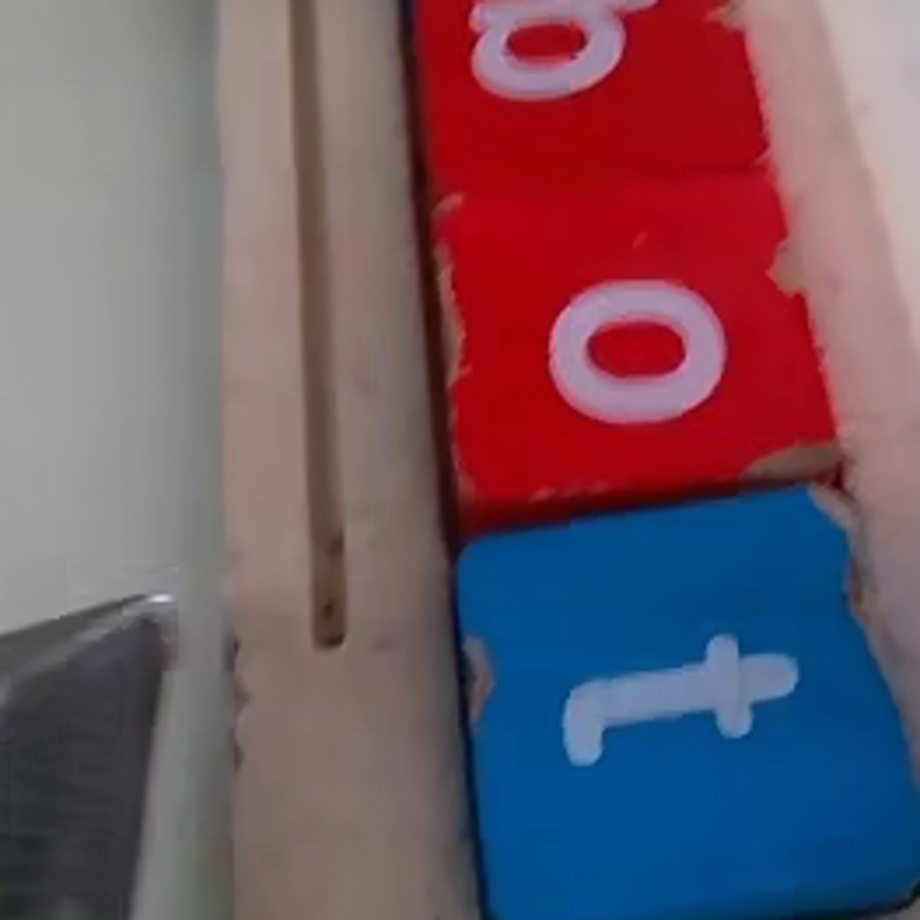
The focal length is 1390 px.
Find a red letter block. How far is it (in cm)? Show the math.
Position in the image: (627, 323)
Endpoints: (451, 367), (806, 308)
Apparent size = sqrt((806 - 451)**2 + (367 - 308)**2) = 360 px
Real size ~ 2.9 cm
Depth = focal length * real size / apparent size = 1390 * 2.9 / 360 = 11.2 cm
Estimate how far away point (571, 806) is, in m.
0.10
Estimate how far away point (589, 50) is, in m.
0.13
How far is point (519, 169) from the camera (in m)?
0.12
